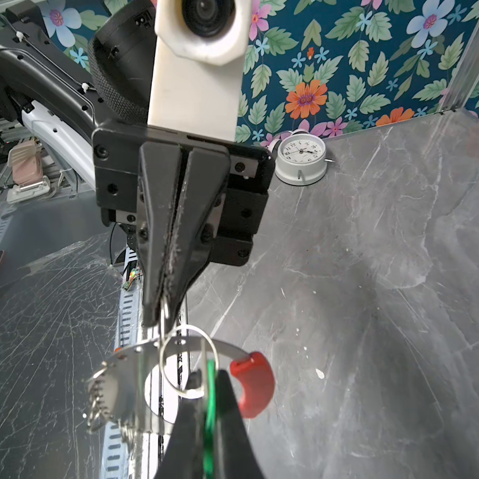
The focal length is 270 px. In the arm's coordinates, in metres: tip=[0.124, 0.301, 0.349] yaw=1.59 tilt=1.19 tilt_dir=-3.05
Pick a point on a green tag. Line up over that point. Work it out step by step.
Green tag: pixel (209, 398)
Spot straight below the gripper: (203, 384)
Offset right in the image ~ 0.005 m
Offset up in the image ~ -0.008 m
Image right, in the arm's axes = (cos(yaw), sin(yaw)) = (cos(1.59), sin(1.59)) = (-0.019, 1.000)
Image up, in the arm's axes = (-sin(yaw), cos(yaw)) = (-1.000, -0.019)
Move = offset right * image right + offset up * image up = 0.005 * (-0.019, 1.000) + (-0.008) * (-1.000, -0.019) = (0.008, 0.005) m
New position = tip + move = (0.124, 0.301) + (0.008, 0.005) = (0.132, 0.306) m
Length of the move = sqrt(0.008**2 + 0.005**2) = 0.009 m
Lined up already (within 0.02 m)? 0.009 < 0.02, so yes
